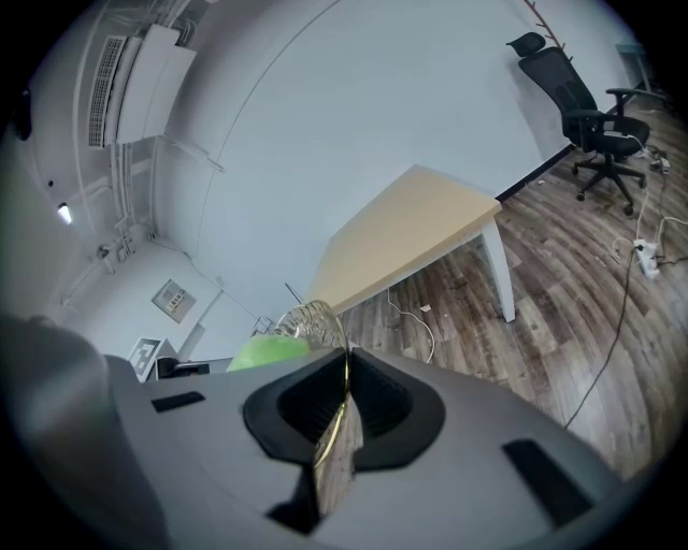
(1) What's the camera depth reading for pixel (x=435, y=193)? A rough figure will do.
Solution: ~0.6 m
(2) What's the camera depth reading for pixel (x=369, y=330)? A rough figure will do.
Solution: ~1.4 m
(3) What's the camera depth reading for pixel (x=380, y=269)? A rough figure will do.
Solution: ~0.6 m
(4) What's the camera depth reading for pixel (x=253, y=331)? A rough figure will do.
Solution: ~2.4 m
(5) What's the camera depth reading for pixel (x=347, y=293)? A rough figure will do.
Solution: ~0.6 m
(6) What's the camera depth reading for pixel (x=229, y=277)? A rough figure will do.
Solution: ~2.2 m
